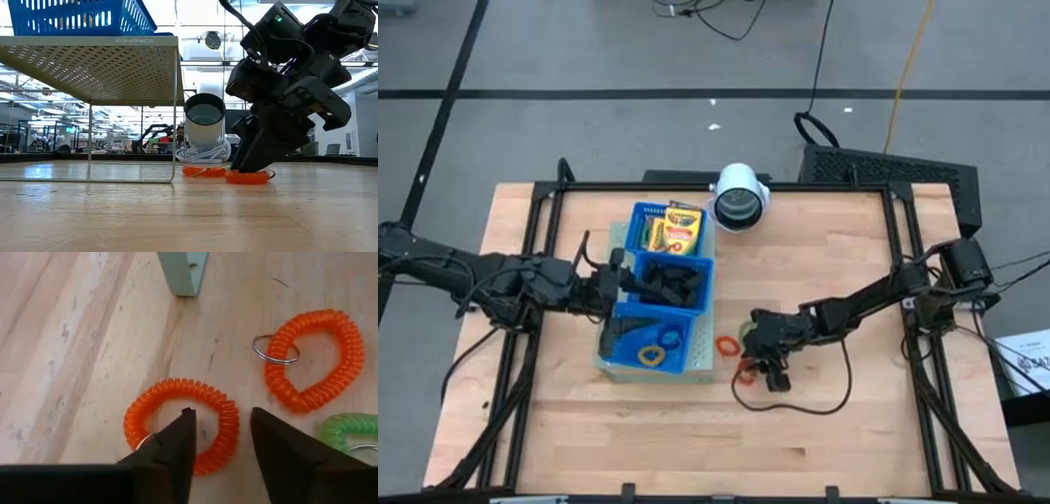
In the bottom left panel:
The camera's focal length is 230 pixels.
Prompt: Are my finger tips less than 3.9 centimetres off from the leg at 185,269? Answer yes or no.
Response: No.

